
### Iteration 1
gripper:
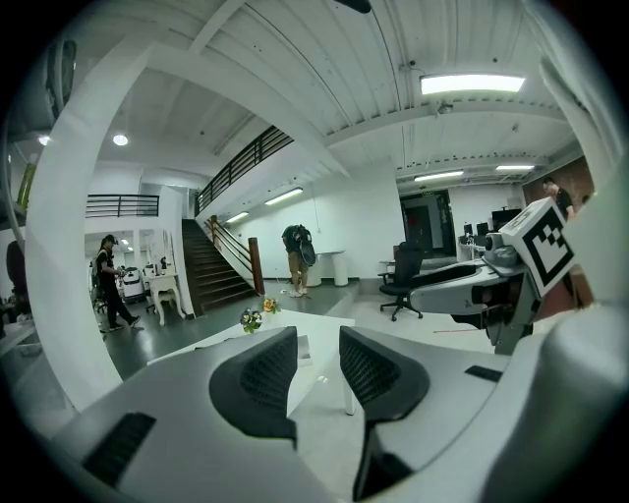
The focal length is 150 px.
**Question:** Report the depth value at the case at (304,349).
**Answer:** 50 centimetres


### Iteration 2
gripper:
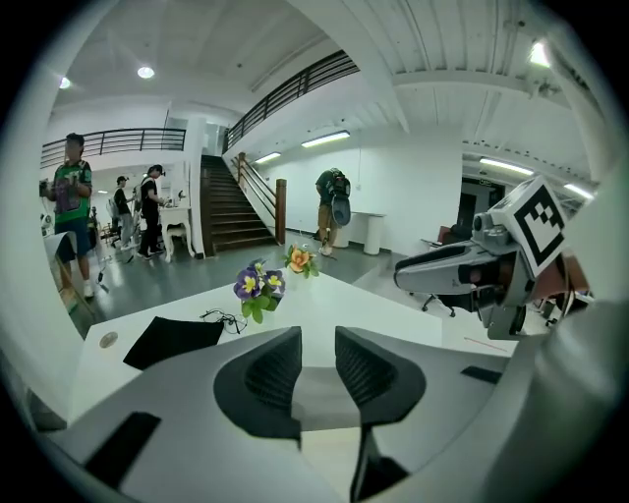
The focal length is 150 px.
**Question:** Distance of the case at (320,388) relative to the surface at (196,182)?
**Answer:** 251 centimetres

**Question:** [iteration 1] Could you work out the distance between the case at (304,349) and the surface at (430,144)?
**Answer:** 372 centimetres

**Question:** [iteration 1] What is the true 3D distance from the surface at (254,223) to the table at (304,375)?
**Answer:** 475 centimetres

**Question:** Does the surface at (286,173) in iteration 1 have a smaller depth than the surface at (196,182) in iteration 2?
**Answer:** No

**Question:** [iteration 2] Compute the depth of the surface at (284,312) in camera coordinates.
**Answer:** 36 centimetres

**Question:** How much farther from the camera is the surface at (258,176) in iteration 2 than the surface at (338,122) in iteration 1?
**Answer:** 139 centimetres

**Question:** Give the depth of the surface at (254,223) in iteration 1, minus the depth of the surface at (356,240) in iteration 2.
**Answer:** 147 centimetres

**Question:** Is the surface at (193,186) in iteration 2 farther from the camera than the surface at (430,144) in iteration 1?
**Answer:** No

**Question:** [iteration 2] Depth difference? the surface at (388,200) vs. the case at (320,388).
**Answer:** 232 centimetres

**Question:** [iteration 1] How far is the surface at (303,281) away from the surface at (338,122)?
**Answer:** 273 centimetres

